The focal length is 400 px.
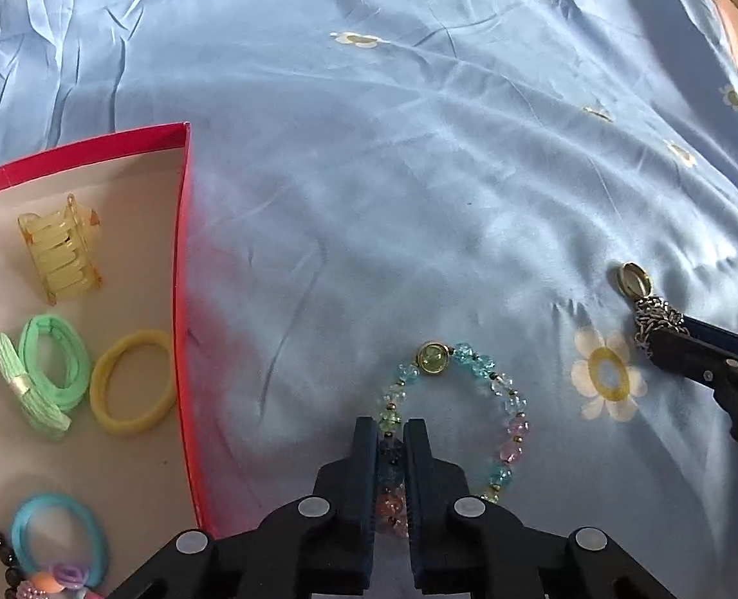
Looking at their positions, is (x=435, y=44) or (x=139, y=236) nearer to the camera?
(x=139, y=236)

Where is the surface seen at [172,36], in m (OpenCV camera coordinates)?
(-0.174, -0.233, 0.260)

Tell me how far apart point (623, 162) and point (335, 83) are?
21.1 centimetres

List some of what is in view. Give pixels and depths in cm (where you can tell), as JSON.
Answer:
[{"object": "chain", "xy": [652, 313]}, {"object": "bead bracelet", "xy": [459, 416]}, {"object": "red box", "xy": [136, 283], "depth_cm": 14.1}, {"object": "blue bedsheet", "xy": [407, 165], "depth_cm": 20.0}]

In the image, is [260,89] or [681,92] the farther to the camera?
[681,92]

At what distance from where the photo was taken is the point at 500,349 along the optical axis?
0.481 feet

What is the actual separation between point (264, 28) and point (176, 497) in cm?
34.7

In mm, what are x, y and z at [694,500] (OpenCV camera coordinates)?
(133, 80, 105)

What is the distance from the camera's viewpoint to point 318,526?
0.225ft

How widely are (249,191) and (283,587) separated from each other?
0.564 feet

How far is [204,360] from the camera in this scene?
0.130 metres

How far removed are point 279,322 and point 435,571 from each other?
103 mm

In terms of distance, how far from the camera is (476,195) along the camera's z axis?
0.637 ft

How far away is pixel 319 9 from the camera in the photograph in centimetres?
29.8

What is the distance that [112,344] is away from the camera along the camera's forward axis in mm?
126

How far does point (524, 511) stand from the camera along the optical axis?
0.109m

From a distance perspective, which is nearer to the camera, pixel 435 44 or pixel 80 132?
pixel 80 132

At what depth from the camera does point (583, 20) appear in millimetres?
361
